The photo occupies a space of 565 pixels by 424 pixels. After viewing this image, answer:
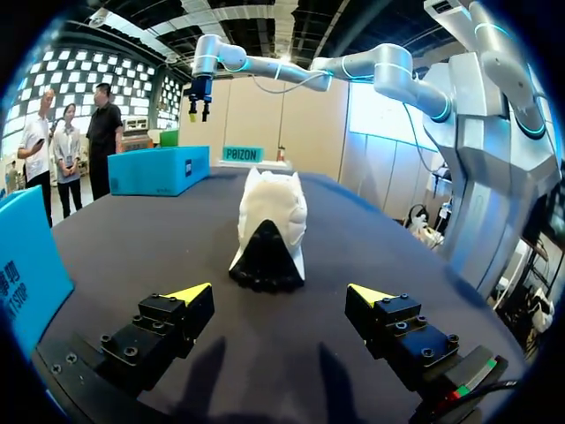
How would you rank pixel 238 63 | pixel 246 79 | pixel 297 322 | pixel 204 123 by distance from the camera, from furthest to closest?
pixel 204 123 > pixel 246 79 > pixel 238 63 > pixel 297 322

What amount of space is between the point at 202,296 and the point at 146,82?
278.68 inches

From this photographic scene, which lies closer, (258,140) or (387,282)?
(387,282)

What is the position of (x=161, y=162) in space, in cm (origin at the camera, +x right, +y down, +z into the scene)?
(-34.3, -15.4, 44.4)

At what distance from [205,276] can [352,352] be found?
187 mm

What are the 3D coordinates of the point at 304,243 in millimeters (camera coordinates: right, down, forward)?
(40, 47, 320)

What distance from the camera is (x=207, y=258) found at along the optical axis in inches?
9.81

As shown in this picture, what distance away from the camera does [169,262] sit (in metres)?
0.223

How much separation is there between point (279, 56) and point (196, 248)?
631.2 centimetres

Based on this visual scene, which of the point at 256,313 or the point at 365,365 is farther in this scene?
the point at 256,313

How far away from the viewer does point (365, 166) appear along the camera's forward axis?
2225 mm

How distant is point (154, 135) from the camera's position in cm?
361.2

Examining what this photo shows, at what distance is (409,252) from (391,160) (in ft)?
7.904

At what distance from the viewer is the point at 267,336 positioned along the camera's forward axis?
14.5 cm

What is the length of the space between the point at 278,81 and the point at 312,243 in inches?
96.00

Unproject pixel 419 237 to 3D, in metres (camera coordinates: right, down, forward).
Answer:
(1.689, 0.254, 1.807)

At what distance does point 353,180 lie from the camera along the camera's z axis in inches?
90.47

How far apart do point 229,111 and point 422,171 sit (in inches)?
116.74

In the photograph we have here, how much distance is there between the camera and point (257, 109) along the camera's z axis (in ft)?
7.104

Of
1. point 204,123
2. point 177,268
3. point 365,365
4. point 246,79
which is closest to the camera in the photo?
point 365,365

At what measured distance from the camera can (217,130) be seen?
7.695 ft

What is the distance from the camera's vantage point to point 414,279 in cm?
22.8

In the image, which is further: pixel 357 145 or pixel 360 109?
pixel 357 145
